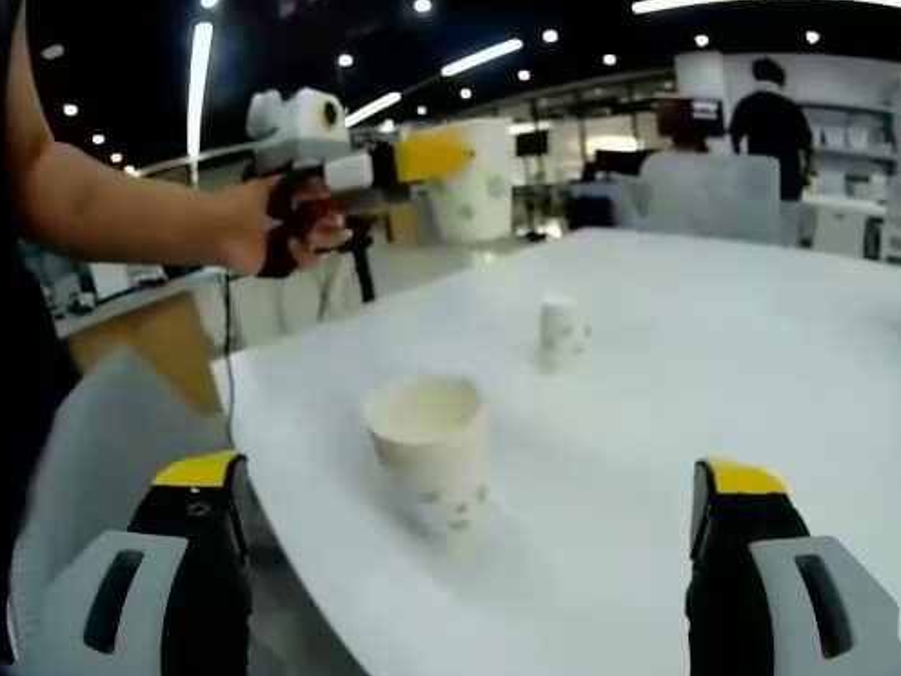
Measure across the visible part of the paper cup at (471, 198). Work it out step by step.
Real size ≈ 8.3 cm
Opposite edges: (471, 120), (471, 242)
Apparent size = 242 − 120 = 122 px
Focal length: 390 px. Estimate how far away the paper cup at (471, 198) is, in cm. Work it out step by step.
Depth = focal length × real size ÷ apparent size = 390 × 8.3 ÷ 122 = 26.5 cm
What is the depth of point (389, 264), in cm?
485.1
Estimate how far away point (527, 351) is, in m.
0.490
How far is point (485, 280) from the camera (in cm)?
83.0
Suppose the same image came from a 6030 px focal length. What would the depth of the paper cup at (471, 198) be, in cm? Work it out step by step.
Depth = focal length × real size ÷ apparent size = 6030 × 8.3 ÷ 122 = 410.2 cm
